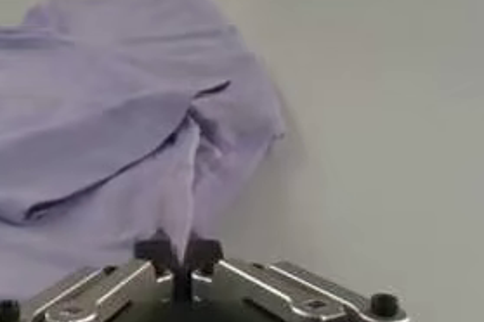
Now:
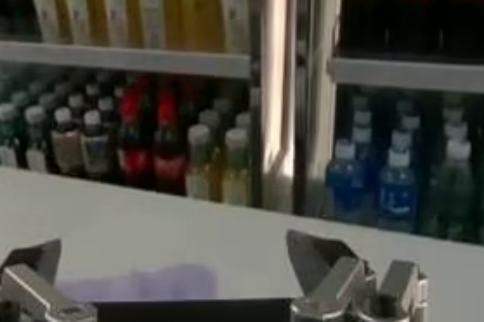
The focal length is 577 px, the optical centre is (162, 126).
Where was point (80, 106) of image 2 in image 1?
out of view
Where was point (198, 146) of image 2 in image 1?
hidden
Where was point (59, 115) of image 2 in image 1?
out of view
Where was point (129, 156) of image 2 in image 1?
hidden
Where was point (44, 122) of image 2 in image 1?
out of view
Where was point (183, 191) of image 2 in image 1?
hidden
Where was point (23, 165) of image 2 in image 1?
out of view
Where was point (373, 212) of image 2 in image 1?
hidden
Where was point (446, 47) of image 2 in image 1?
out of view
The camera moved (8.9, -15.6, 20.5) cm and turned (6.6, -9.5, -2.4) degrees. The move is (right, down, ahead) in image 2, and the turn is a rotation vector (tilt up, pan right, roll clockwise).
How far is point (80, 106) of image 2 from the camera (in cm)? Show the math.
Match in image 1: out of view, so can't triangulate
Depth by eye ≈ 117.6 cm
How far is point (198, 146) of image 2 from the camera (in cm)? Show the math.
Match in image 1: hidden, so can't triangulate
Depth by eye ≈ 101.6 cm
